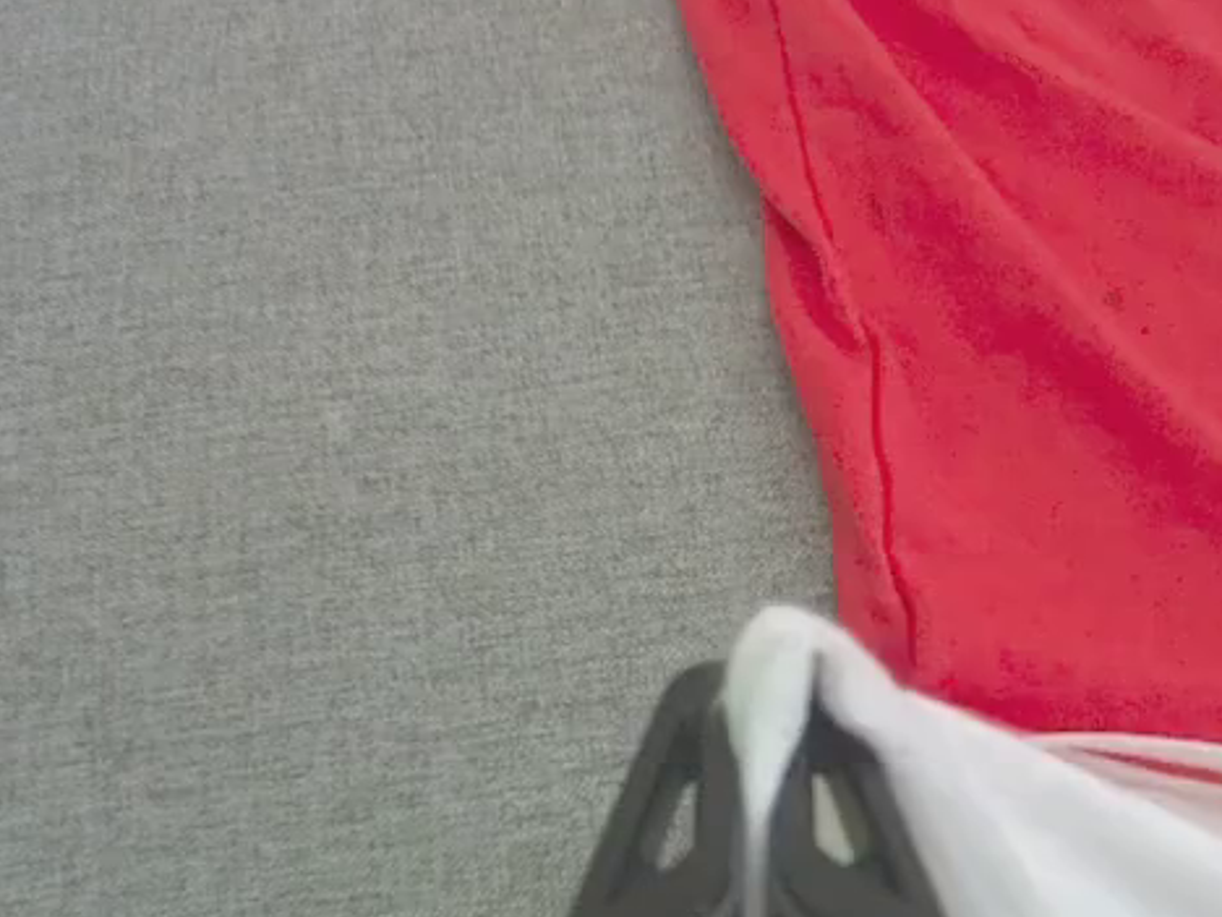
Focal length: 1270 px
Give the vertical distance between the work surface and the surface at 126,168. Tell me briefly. Its height is 0.000 m.
